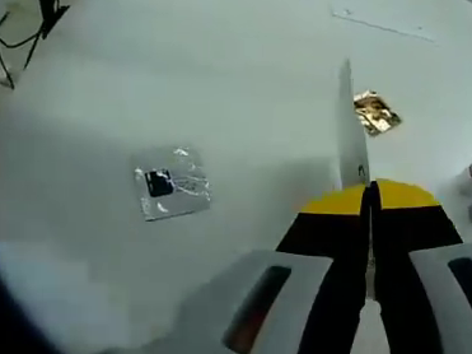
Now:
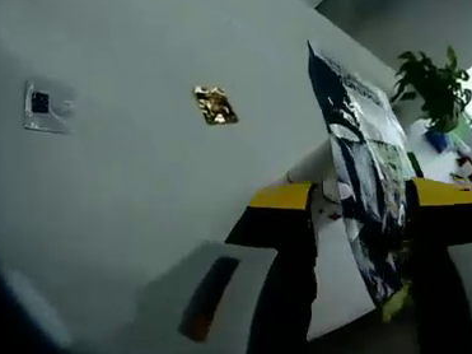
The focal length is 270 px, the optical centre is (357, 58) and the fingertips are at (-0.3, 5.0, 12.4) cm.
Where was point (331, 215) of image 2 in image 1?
out of view
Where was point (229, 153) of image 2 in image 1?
[405, 162]
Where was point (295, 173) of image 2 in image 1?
out of view
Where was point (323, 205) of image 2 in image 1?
out of view
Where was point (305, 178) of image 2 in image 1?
out of view
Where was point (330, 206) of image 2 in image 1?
out of view
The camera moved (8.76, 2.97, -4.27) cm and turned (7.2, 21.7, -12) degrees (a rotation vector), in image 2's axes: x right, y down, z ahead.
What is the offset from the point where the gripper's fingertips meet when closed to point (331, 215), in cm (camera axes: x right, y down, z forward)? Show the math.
Same point in image 1: out of view, so can't triangulate
Estimated depth ~ 30.3 cm
Right of the camera ~ -3.3 cm
Down from the camera ~ 20.2 cm
From the fingertips = (right, down, depth) - fingertips = (-3.3, 20.2, 30.3) - (-0.3, 5.0, 12.4) = (-3.0, 15.2, 17.9) cm
Between the fingers? no
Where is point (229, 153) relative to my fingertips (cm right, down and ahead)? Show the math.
Same point in image 1: (405, 162)
Lens distortion: too large to triangulate
Estimated depth ~ 31.9 cm
Right of the camera ~ -17.3 cm
Down from the camera ~ 12.8 cm
From the fingertips = (right, down, depth) - fingertips = (-17.3, 12.8, 31.9) - (-0.3, 5.0, 12.4) = (-17.0, 7.8, 19.5) cm
Between the fingers? no
